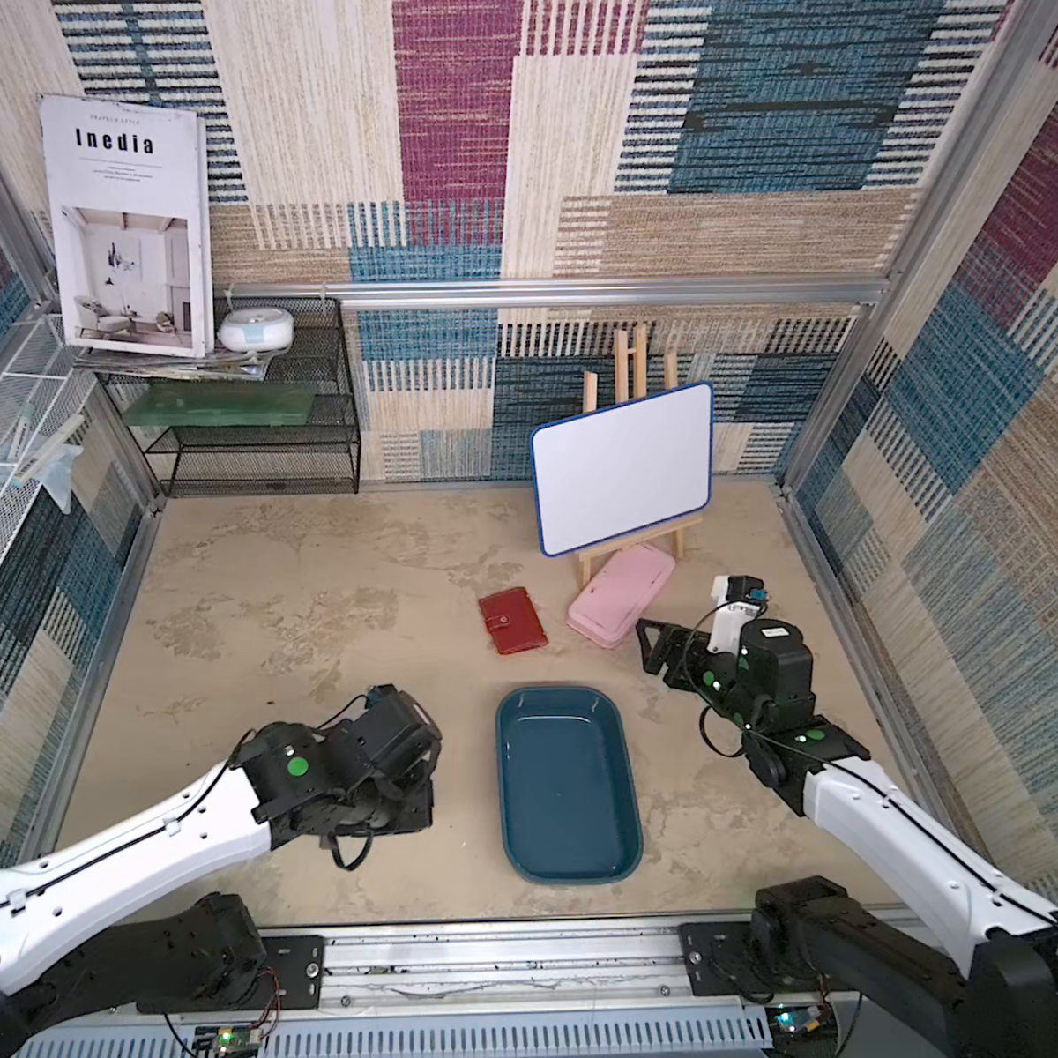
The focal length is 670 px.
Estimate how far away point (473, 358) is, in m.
1.073
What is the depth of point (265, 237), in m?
0.904
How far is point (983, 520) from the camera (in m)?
0.827
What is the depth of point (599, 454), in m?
0.944
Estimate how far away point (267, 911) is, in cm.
79.8
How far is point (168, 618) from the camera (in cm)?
105.9
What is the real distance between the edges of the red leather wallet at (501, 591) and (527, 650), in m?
0.105
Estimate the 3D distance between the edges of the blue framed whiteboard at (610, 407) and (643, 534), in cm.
21.9
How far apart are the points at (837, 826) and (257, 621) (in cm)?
80.5
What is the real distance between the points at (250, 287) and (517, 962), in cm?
93.7
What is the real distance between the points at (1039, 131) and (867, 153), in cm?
16.6
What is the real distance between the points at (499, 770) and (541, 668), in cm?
18.9
